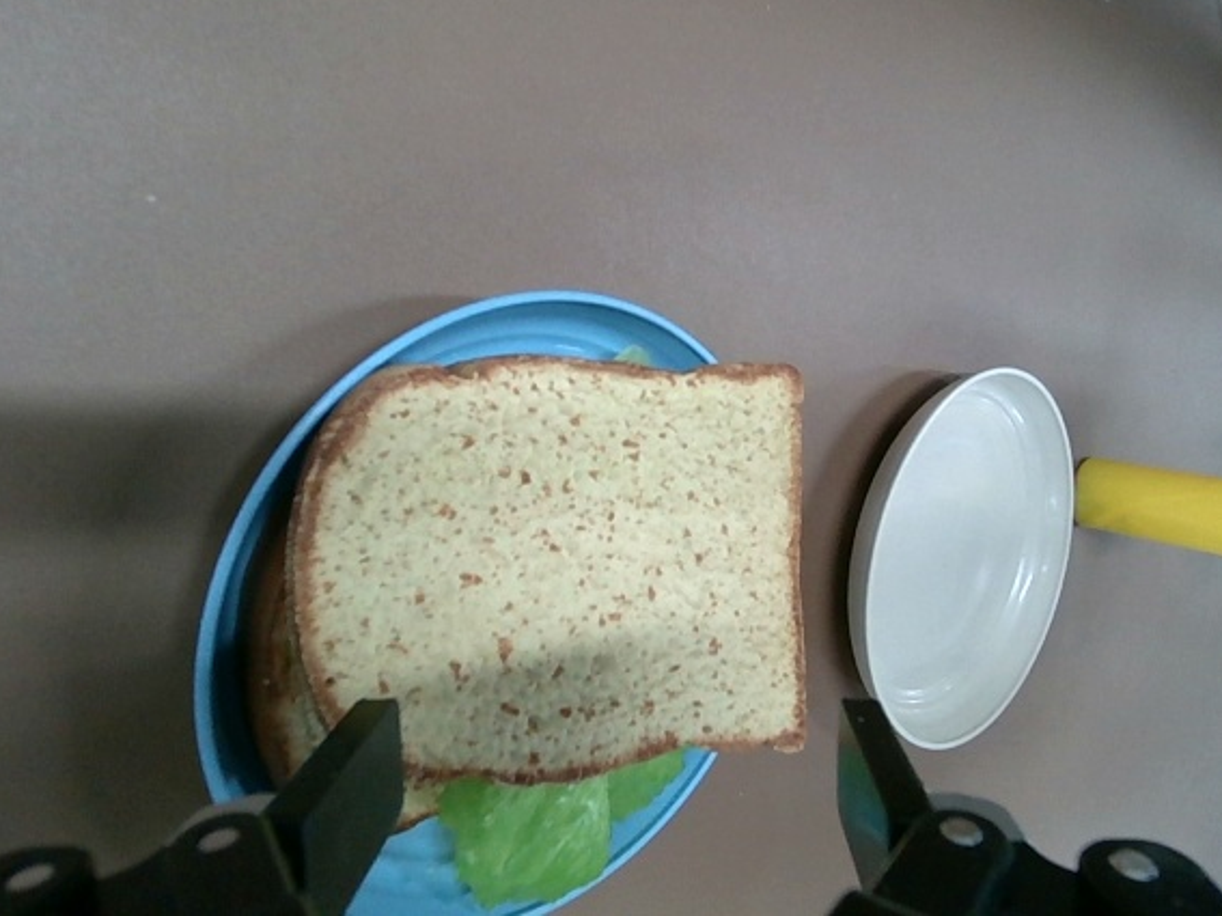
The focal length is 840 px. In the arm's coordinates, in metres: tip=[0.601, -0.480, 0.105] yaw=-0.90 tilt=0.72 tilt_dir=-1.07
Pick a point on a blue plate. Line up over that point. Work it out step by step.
Blue plate: pixel (582, 324)
Going straight down, the gripper lands at: (473, 622)
Offset right in the picture ~ 0.063 m
Offset up in the picture ~ 0.067 m
Picture right, in the arm's axes = (cos(yaw), sin(yaw)) = (cos(-0.90), sin(-0.90)) = (0.622, -0.783)
Picture up, in the arm's axes = (-sin(yaw), cos(yaw)) = (0.783, 0.622)
Move = offset right * picture right + offset up * picture up = 0.063 * (0.622, -0.783) + 0.067 * (0.783, 0.622) = (0.092, -0.008) m
Target = tip + move = (0.601, -0.480) + (0.092, -0.008) = (0.693, -0.488) m
Length of the move = sqrt(0.092**2 + (-0.008)**2) = 0.092 m
Lined up to begin with (within 0.02 m)? 0.092 >= 0.02, so no
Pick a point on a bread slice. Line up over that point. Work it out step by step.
Bread slice: pixel (544, 550)
Going straight down, the gripper lands at: (473, 622)
Offset right in the picture ~ 0.021 m
Offset up in the picture ~ 0.014 m
Picture right, in the arm's axes = (cos(yaw), sin(yaw)) = (cos(-0.90), sin(-0.90)) = (0.622, -0.783)
Picture up, in the arm's axes = (-sin(yaw), cos(yaw)) = (0.783, 0.622)
Move = offset right * picture right + offset up * picture up = 0.021 * (0.622, -0.783) + 0.014 * (0.783, 0.622) = (0.024, -0.008) m
Target = tip + move = (0.601, -0.480) + (0.024, -0.008) = (0.625, -0.488) m
Length of the move = sqrt(0.024**2 + (-0.008)**2) = 0.025 m
Lined up to begin with (within 0.02 m)? 0.025 >= 0.02, so no
